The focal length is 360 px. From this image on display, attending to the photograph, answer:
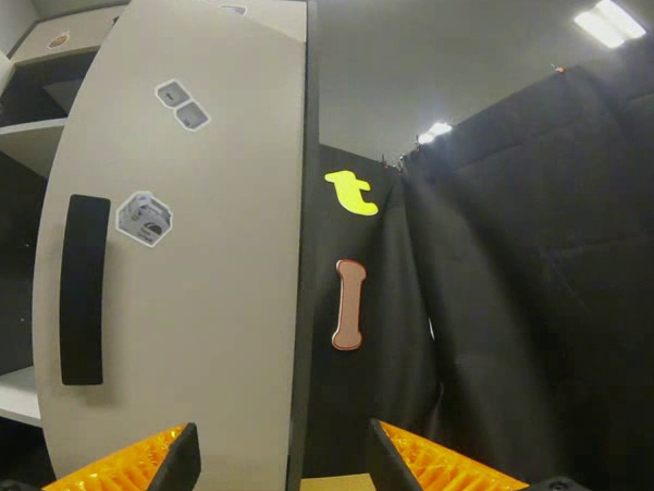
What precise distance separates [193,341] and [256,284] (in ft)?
0.261

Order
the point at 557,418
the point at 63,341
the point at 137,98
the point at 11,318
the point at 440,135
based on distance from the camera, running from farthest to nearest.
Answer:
the point at 440,135 > the point at 557,418 > the point at 11,318 > the point at 137,98 > the point at 63,341

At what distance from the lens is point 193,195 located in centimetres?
26.9

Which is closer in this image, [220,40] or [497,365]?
[220,40]

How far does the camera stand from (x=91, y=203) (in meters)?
0.161

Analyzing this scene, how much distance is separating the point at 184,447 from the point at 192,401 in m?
0.146

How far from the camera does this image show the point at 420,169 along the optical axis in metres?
1.356

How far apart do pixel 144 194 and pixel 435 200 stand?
3.807 feet

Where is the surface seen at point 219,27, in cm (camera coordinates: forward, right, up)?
(31.4, -11.0, 29.0)

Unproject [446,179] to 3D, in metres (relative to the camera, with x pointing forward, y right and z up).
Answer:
(1.211, 0.442, 0.281)

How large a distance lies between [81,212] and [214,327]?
0.156m

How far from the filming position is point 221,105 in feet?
0.979

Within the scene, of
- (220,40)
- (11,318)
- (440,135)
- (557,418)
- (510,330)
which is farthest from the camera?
(440,135)

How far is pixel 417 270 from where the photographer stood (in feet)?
4.030

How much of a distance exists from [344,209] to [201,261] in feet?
3.076

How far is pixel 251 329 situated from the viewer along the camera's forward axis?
0.291m

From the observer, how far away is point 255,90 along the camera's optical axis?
329mm

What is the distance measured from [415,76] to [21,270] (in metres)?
1.754

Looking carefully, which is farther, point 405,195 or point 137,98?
point 405,195

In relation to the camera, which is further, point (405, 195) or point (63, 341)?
point (405, 195)

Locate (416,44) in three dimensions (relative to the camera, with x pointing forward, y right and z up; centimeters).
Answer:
(139.0, 46.5, 111.0)

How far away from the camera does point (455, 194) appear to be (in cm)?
116.5

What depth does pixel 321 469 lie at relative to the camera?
851 mm
